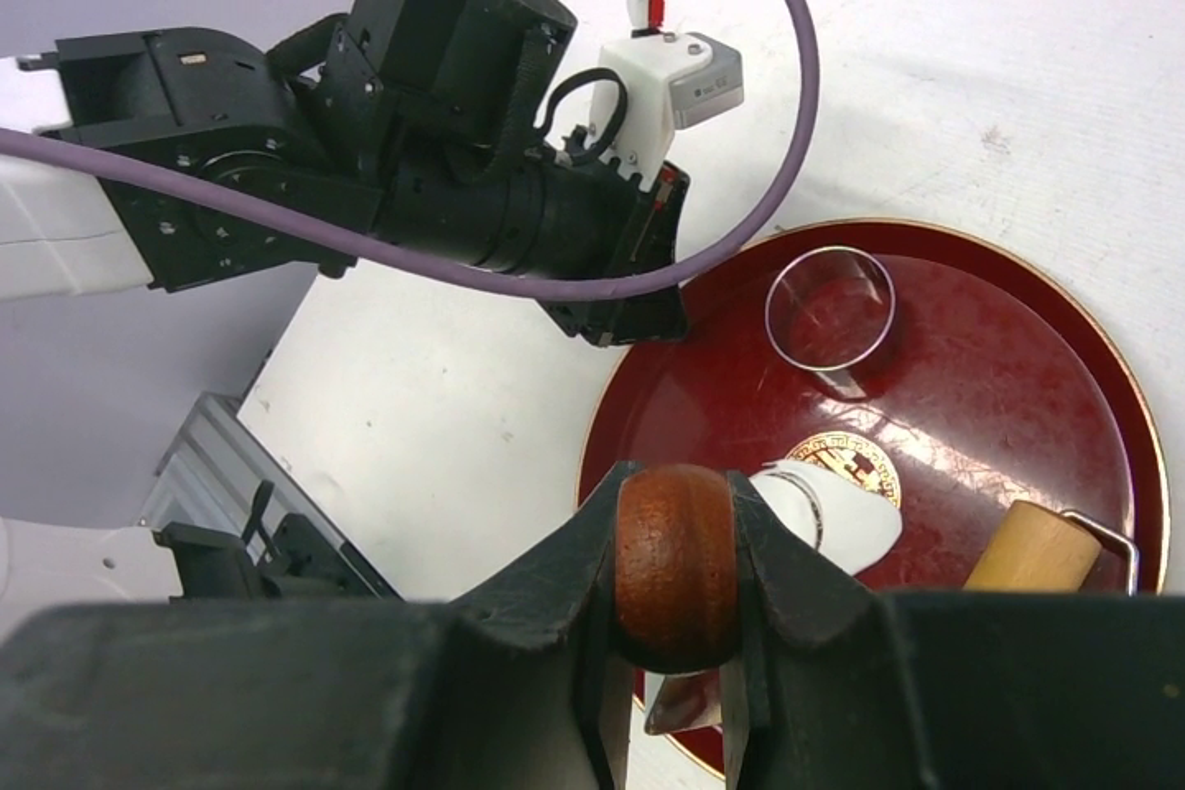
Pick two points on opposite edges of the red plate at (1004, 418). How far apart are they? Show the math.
Real size ≈ 26.3 cm
Edges: (684, 341), (1164, 484)
Apparent size = √((1164 − 684)² + (484 − 341)²) = 501 px
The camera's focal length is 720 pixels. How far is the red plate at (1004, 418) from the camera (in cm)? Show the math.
Depth = focal length × real size / apparent size = 720 × 26.3 / 501 = 37.8 cm
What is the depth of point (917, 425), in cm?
37.6
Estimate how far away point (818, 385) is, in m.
0.406
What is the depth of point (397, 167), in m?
0.266
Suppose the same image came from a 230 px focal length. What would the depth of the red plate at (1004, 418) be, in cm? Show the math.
Depth = focal length × real size / apparent size = 230 × 26.3 / 501 = 12.1 cm
